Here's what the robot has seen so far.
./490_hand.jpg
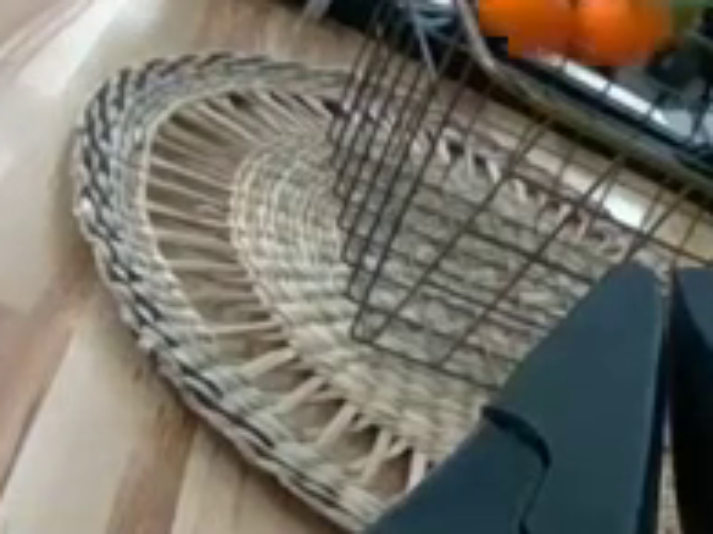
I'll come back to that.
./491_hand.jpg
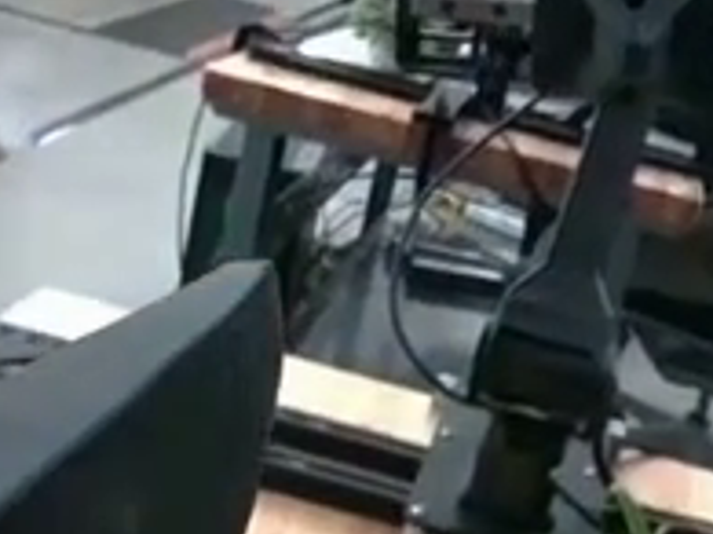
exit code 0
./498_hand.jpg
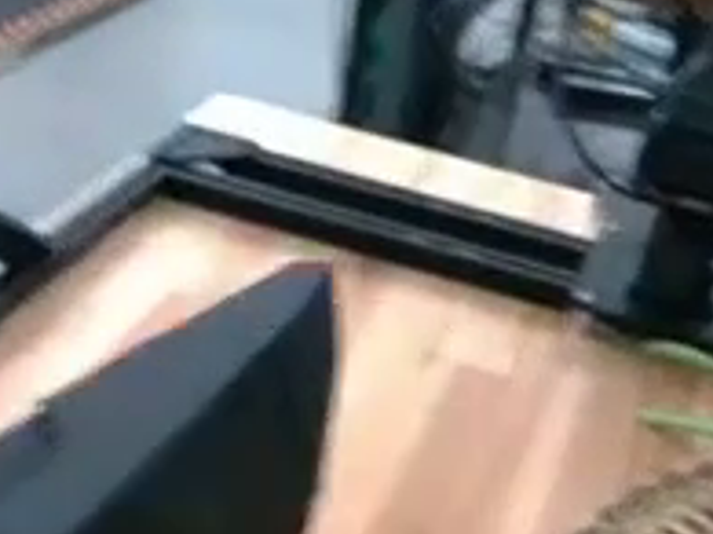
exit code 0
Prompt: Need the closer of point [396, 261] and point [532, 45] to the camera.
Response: Pretty sure it's point [396, 261].

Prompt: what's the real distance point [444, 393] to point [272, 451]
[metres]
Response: They're about 0.630 metres apart.

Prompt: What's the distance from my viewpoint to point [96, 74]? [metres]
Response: Approximately 3.147 metres.

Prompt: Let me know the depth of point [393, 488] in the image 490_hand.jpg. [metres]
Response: It's roughly 0.406 metres from the lens.

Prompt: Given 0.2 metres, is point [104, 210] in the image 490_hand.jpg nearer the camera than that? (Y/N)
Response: N

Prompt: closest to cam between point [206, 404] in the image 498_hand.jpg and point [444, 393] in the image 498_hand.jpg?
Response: Point [206, 404] in the image 498_hand.jpg, by the look of it.

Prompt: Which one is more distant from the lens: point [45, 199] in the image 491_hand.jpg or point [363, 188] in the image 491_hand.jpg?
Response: Farther: point [45, 199] in the image 491_hand.jpg

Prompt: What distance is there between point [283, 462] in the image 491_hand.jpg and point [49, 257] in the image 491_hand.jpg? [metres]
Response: They're about 2.459 metres apart.

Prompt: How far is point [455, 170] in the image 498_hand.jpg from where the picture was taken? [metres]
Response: The depth is 0.954 metres.

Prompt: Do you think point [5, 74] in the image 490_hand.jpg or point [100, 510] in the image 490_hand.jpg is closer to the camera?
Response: Point [100, 510] in the image 490_hand.jpg is closer to the camera.

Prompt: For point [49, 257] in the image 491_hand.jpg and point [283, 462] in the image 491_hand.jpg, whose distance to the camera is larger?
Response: My answer is point [49, 257] in the image 491_hand.jpg.

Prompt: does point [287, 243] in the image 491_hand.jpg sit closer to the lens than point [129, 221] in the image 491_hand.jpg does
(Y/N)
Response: Y

